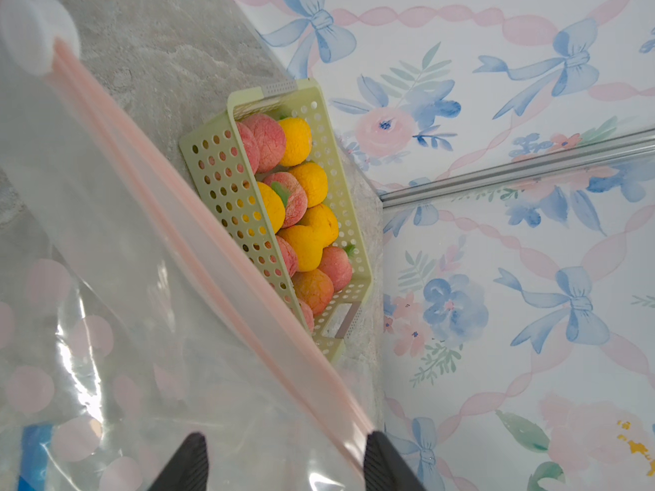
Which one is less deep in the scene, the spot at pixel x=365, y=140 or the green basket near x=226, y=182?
the green basket near x=226, y=182
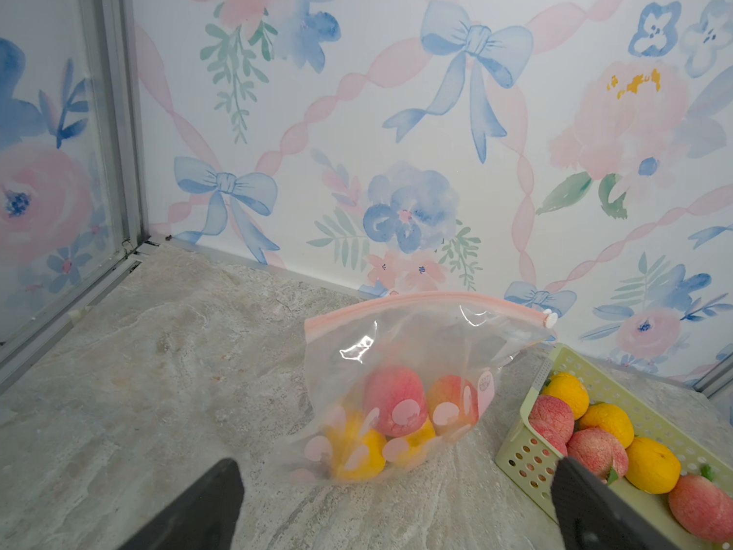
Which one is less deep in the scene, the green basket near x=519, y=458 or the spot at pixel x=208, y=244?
the green basket near x=519, y=458
